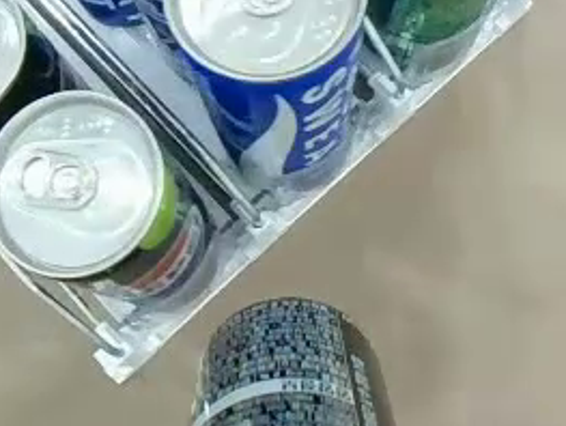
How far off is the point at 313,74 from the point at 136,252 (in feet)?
0.22

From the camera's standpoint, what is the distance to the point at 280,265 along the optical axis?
1.068 feet

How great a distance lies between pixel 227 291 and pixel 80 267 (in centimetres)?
12.4

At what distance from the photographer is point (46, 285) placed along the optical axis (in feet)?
1.08

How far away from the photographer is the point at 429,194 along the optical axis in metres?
0.33

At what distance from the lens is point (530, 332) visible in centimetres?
31.5

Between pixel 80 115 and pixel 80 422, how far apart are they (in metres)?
0.16

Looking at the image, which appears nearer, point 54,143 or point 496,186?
point 54,143

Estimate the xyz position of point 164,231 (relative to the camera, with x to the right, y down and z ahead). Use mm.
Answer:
(-34, 5, 220)

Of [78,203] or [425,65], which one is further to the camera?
[425,65]

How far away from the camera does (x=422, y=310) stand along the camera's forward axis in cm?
31.9

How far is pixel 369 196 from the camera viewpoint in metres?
0.33

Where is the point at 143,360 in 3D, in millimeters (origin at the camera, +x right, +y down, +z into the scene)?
(-58, 60, 313)

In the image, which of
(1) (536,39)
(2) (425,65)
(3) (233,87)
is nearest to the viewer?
(3) (233,87)

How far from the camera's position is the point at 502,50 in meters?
0.34

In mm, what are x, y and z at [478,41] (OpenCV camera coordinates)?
(87, -78, 336)

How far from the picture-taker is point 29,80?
22.1cm

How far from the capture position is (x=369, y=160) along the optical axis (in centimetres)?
33.3

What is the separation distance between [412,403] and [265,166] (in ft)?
0.39

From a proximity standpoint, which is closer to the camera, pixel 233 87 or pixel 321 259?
pixel 233 87

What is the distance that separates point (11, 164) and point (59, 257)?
0.100 ft

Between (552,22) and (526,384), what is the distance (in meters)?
0.17

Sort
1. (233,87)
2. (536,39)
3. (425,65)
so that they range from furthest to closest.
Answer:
(536,39), (425,65), (233,87)
